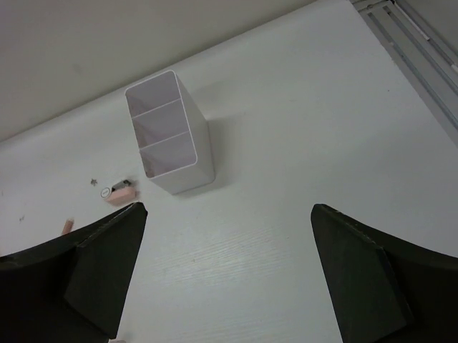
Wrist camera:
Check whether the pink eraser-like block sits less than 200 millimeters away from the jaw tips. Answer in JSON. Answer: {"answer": false}
